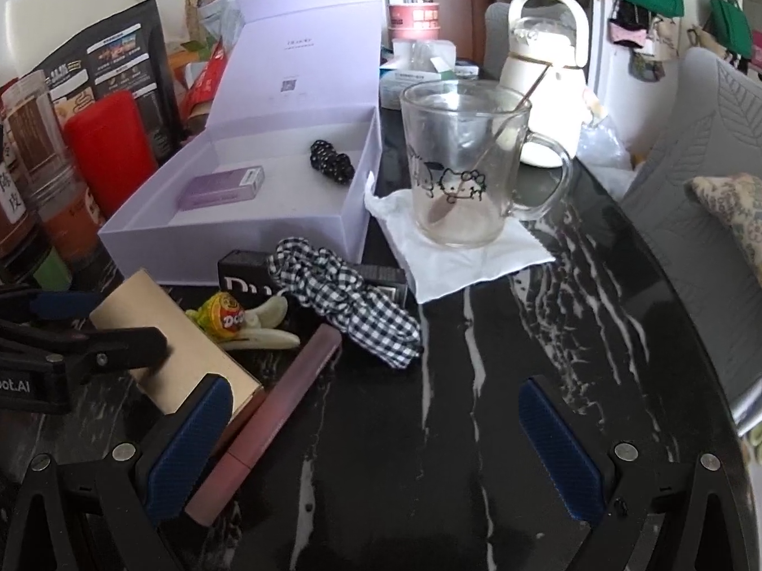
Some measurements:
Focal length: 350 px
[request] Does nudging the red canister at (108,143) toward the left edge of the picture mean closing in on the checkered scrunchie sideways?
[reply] No
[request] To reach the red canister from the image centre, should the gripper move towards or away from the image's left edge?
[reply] Towards
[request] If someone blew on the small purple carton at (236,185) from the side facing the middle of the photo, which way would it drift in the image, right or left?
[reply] Left
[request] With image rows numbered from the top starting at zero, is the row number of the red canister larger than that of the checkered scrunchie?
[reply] No
